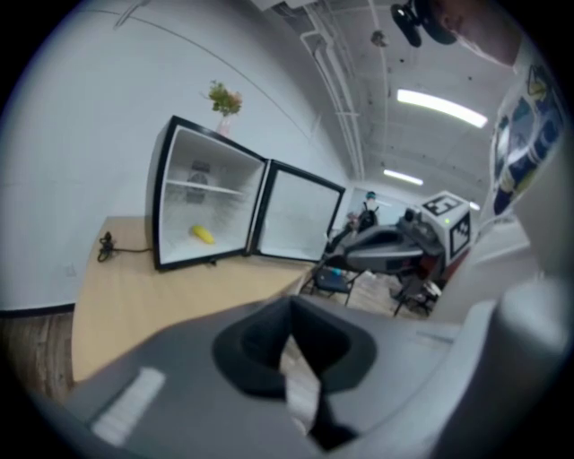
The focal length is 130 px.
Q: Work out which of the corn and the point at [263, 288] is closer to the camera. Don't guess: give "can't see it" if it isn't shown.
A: The closer one is the point at [263, 288].
